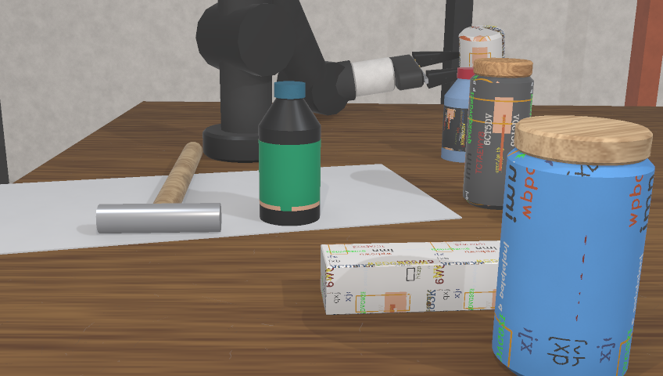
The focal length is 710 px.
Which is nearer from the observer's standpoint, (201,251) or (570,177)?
(570,177)

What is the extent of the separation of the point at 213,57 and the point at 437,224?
0.42m

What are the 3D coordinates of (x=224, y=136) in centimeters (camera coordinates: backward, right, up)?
(-93.3, -14.0, 6.7)

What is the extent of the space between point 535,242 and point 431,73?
2.851 feet

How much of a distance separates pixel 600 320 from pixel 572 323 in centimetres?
1.5

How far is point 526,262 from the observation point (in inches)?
15.54

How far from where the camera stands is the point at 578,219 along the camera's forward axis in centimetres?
37.3

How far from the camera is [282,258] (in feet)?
1.98

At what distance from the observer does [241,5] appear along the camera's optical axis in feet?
2.97

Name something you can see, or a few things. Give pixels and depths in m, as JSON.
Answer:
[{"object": "bottle", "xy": [289, 159], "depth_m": 0.664}, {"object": "jar", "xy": [494, 125], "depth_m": 0.720}, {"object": "hammer", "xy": [165, 205], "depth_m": 0.650}, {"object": "box", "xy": [409, 276], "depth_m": 0.494}]

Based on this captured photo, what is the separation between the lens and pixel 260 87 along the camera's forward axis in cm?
94.2

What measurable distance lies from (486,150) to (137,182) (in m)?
0.40

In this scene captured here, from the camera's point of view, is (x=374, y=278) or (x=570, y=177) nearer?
(x=570, y=177)

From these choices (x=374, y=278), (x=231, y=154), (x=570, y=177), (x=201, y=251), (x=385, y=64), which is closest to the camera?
(x=570, y=177)

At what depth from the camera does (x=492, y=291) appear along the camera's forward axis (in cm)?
50.4

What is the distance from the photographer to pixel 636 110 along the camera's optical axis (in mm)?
1431

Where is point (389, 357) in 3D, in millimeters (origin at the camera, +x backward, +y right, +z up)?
(-439, 36, -105)

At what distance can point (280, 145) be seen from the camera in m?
0.66
